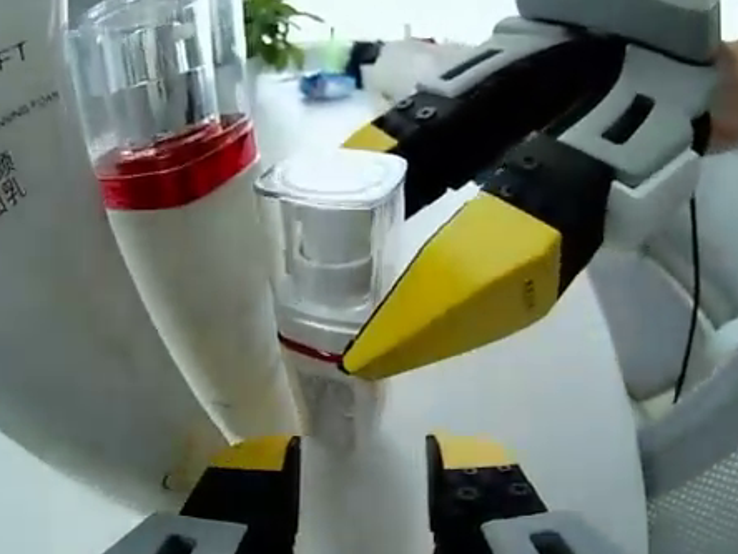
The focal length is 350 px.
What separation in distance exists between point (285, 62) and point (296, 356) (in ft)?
2.63

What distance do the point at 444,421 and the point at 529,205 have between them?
124 millimetres

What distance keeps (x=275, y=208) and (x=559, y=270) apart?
5.8 centimetres

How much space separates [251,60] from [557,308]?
0.72m

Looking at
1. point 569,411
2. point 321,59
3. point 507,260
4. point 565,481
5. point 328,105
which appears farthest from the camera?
point 321,59

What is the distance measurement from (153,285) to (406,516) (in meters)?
0.13

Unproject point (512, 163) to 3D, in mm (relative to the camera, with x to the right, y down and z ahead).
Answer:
(31, -24, 69)

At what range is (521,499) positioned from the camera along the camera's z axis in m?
0.07

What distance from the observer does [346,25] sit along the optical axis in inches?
65.92

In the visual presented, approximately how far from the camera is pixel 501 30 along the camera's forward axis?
107mm

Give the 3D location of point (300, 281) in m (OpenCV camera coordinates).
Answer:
(-0.015, 0.001, 0.075)

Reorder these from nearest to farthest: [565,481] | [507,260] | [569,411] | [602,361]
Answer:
[507,260]
[565,481]
[569,411]
[602,361]

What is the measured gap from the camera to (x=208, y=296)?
79 mm

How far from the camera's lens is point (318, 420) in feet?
0.36

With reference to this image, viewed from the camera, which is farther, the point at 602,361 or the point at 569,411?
the point at 602,361

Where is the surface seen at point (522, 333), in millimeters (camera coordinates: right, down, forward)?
(94, 34, 199)

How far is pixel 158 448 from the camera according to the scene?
0.07 meters

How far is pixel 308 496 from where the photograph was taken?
0.12 metres

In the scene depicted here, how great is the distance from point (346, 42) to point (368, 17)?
646mm

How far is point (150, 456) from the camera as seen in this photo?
0.07 meters

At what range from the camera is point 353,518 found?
11.8cm

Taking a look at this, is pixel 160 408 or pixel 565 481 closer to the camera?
pixel 160 408

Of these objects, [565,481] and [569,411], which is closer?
[565,481]
